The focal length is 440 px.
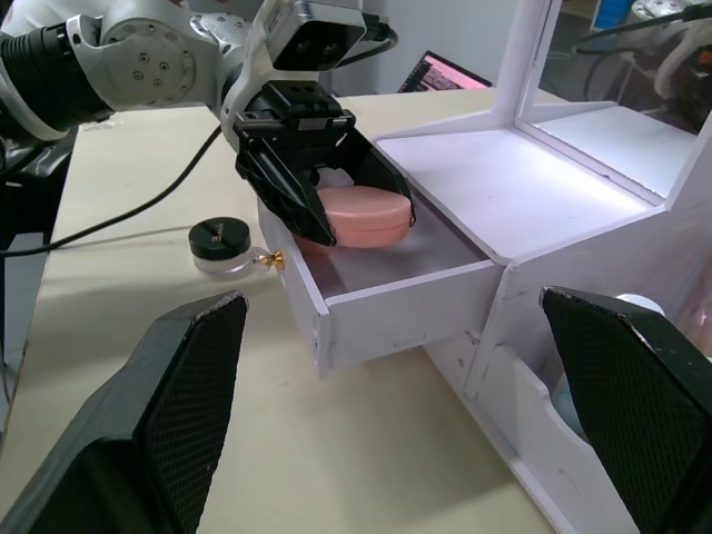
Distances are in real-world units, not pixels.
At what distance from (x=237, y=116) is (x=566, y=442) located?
240 mm

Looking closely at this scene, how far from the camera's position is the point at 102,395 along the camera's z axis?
0.203 ft

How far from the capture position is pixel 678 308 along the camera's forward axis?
0.275m

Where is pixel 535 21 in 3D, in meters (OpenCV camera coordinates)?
(0.124, -0.169, 0.304)

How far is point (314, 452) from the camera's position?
0.253 meters

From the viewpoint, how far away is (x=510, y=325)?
0.770 ft

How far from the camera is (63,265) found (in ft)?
1.205

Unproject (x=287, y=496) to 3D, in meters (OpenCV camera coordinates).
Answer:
(-0.038, 0.126, 0.233)

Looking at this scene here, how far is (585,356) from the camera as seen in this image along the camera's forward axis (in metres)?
0.085

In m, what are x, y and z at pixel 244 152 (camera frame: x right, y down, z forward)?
(-0.063, -0.061, 0.241)

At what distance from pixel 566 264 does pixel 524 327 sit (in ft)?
0.139

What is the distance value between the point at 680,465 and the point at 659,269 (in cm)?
23.9

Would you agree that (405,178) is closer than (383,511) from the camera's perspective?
No

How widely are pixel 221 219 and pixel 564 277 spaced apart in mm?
287

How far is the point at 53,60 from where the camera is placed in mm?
249

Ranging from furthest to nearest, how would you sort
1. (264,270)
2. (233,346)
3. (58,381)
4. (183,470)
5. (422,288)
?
(264,270) → (58,381) → (422,288) → (233,346) → (183,470)

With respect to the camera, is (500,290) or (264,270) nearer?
(500,290)

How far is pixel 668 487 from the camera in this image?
63 millimetres

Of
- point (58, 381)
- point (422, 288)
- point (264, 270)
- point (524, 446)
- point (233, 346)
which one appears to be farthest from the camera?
point (264, 270)

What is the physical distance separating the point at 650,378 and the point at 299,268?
16.2 cm

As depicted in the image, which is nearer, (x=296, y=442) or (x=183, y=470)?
(x=183, y=470)

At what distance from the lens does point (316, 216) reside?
21.6cm

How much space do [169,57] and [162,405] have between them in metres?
0.257
